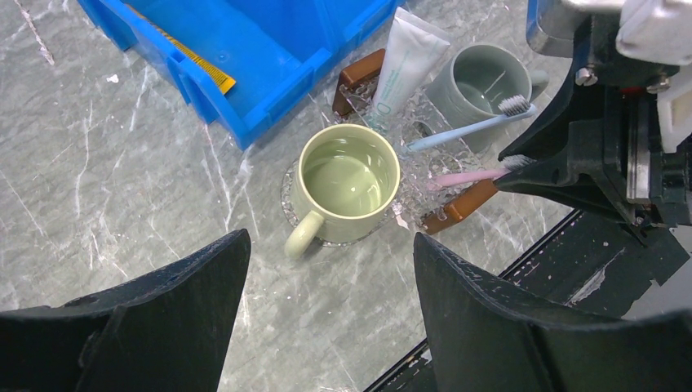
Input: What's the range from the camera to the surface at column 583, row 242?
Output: about 16.8 inches
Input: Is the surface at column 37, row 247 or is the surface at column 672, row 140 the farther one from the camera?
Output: the surface at column 37, row 247
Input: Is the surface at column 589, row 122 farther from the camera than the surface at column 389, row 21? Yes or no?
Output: no
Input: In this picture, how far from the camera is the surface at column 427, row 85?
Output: about 17.8 inches
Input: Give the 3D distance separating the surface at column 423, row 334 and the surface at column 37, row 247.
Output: about 15.5 inches
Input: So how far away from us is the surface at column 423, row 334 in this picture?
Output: about 14.6 inches
